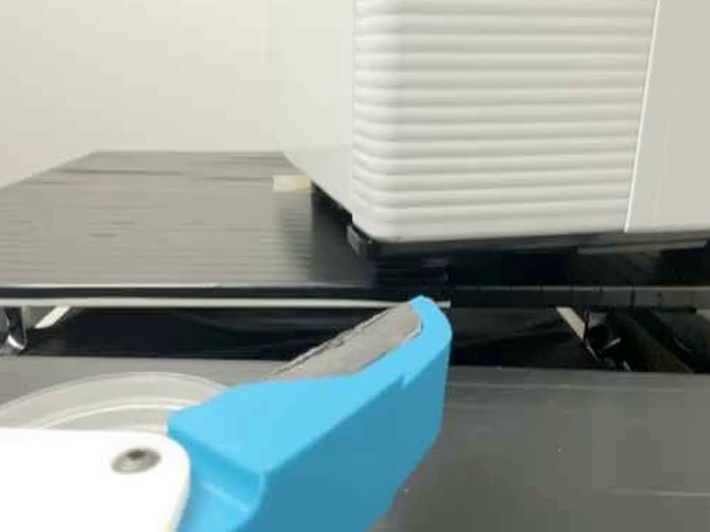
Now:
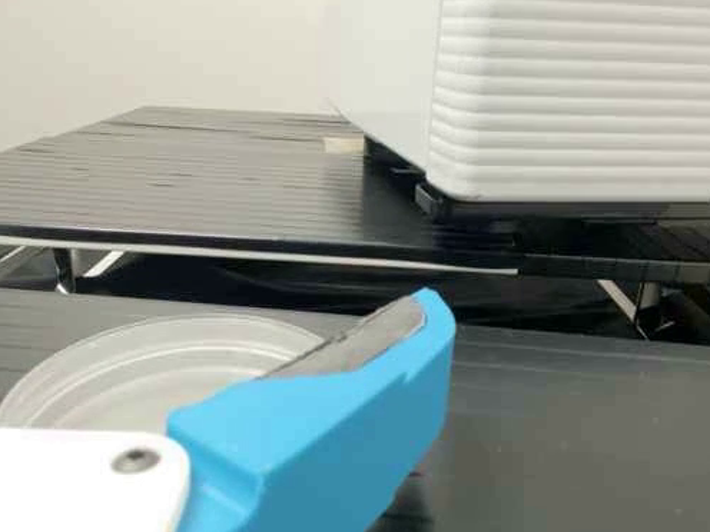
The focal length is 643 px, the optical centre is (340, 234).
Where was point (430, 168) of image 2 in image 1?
[354, 210]
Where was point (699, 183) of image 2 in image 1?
[607, 212]
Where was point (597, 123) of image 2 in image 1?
[507, 164]
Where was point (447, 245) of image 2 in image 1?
[384, 281]
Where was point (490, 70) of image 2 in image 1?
[403, 120]
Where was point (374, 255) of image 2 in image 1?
[314, 295]
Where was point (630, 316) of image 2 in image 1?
[578, 335]
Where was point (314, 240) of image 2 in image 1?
[254, 284]
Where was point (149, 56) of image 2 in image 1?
[98, 102]
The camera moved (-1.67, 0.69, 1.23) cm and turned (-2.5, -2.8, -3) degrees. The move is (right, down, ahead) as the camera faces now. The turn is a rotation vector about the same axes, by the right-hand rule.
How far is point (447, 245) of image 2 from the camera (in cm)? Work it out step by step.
In image 1: (384, 281)
Lens distortion: small
Without the rotation = (384, 281) rotated by (2.5, 2.8, 3) degrees = (414, 256)
Parallax in x = 414 - 447 = -33 px
Pixels from centre = 414 - 340 = 74 px
Depth = (focal length * move right - pixels from centre * move ahead) / parallax = (643 * (-1.67) - 74 * 1.23) / (-33) = (-1073.81 - 91.02) / (-33) = -1164.83 / (-33) = 35.3 cm
